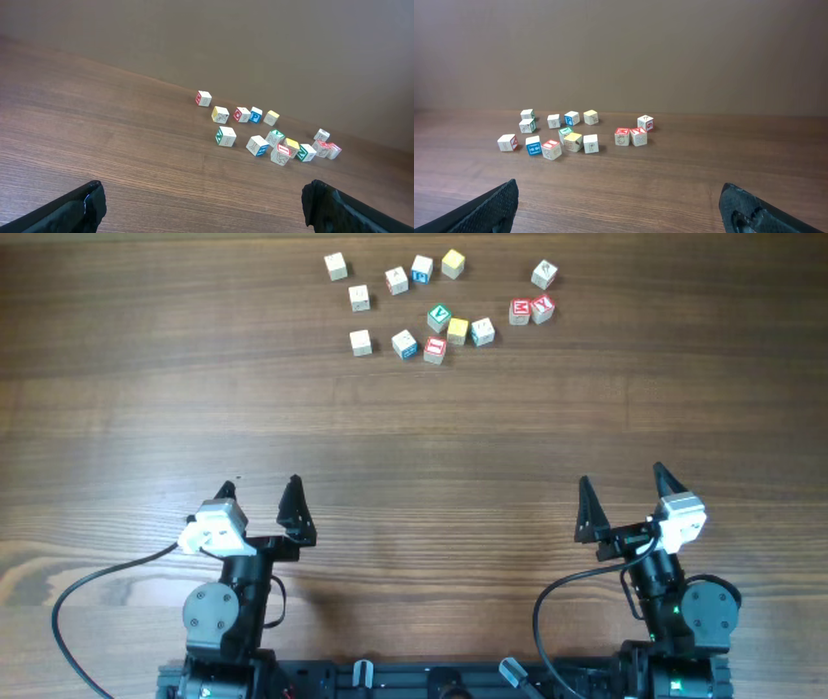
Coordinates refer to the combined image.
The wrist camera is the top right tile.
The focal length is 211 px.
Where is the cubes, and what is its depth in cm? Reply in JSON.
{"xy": [591, 143], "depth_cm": 45.0}
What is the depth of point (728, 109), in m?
0.586
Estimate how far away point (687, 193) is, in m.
0.336
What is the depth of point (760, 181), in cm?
34.7
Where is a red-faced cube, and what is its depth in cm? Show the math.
Location: (551, 150)
Opposite edges: (551, 139), (551, 159)
Apparent span = 159 - 139 = 20 px
True span ~ 4.2 cm
Depth = focal length * true span / apparent span = 211 * 4.2 / 20 = 44.3 cm
